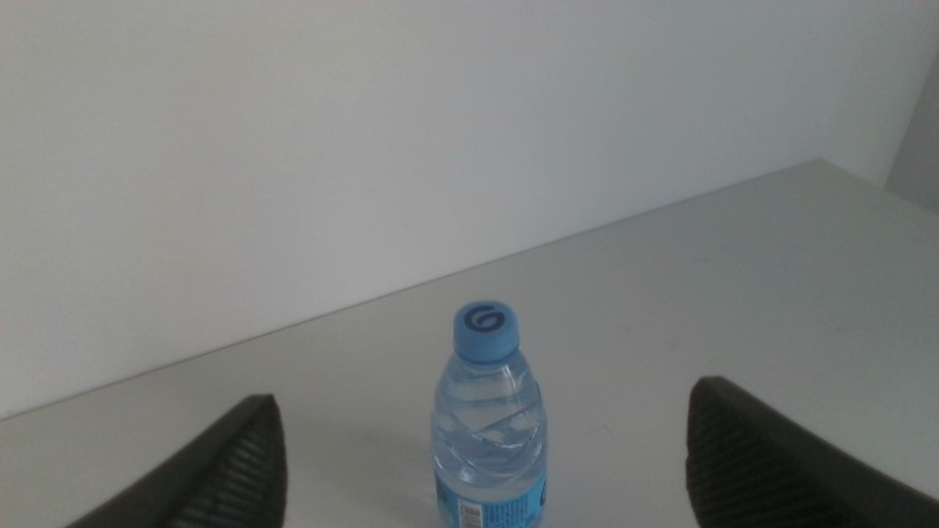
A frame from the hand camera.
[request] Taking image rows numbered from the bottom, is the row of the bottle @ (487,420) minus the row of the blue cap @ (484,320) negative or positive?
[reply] Negative
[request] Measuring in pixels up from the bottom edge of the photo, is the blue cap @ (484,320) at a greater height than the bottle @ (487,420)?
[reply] Yes
